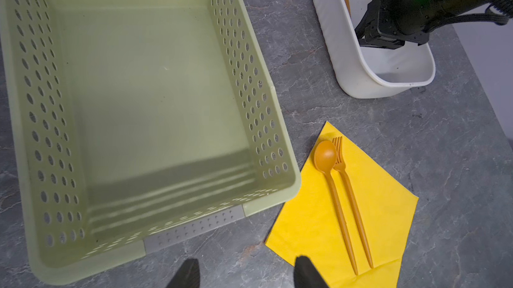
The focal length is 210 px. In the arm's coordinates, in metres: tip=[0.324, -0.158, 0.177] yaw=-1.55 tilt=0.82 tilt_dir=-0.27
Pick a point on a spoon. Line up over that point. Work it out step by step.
Spoon: at (326, 154)
Going straight down, the gripper lands at: (199, 243)
Gap right in the picture ≈ 0.170 m
Gap up in the picture ≈ 0.107 m
Picture right, in the arm's axes = (cos(yaw), sin(yaw)) = (cos(-1.55), sin(-1.55)) = (0.021, -1.000)
Picture up, in the arm's axes = (-sin(yaw), cos(yaw)) = (1.000, 0.021)
Move = gap right · picture right + gap up · picture up = 0.170 · (0.021, -1.000) + 0.107 · (1.000, 0.021) = (0.111, -0.168) m
Goal = tip + move = (0.324, -0.158) + (0.111, -0.168) = (0.435, -0.326) m
Length of the move = √(0.111² + (-0.168)²) = 0.201 m
Lined up to begin with (within 0.02 m)? 0.201 ≥ 0.02, so no
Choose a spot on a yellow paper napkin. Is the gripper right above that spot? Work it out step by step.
Yellow paper napkin: at (305, 233)
Going straight down, the gripper lands at: (199, 243)
Gap right in the picture ≈ 0.138 m
Gap up in the picture ≈ 0.007 m
Picture right, in the arm's axes = (cos(yaw), sin(yaw)) = (cos(-1.55), sin(-1.55)) = (0.021, -1.000)
Picture up, in the arm's axes = (-sin(yaw), cos(yaw)) = (1.000, 0.021)
Move = gap right · picture right + gap up · picture up = 0.138 · (0.021, -1.000) + 0.007 · (1.000, 0.021) = (0.010, -0.138) m
Goal = tip + move = (0.324, -0.158) + (0.010, -0.138) = (0.334, -0.296) m
Length of the move = √(0.010² + (-0.138)²) = 0.138 m
Lined up (within 0.02 m)? 0.138 ≥ 0.02, so no
